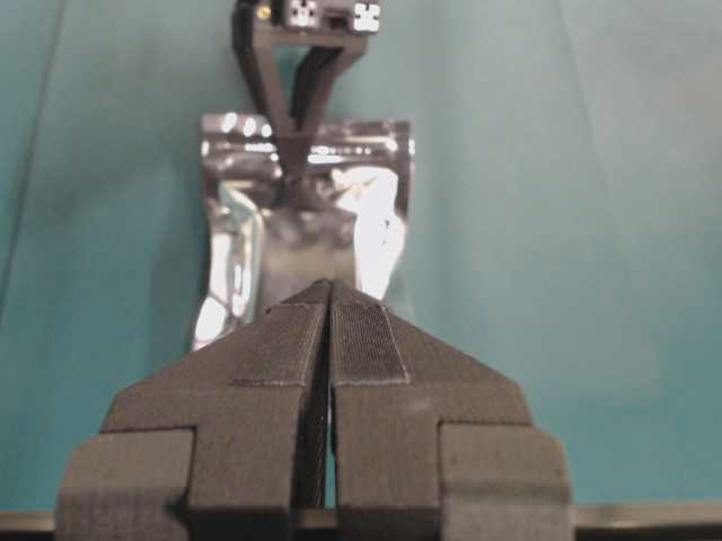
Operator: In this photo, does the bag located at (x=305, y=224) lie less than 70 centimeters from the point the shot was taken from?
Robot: yes
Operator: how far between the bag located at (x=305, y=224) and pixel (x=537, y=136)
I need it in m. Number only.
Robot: 0.161
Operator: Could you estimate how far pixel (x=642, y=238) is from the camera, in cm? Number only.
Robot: 39.7
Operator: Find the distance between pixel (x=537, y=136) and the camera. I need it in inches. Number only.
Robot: 16.8
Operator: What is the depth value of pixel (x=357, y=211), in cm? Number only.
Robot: 36.1
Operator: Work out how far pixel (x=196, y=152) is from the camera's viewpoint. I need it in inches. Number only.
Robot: 15.8
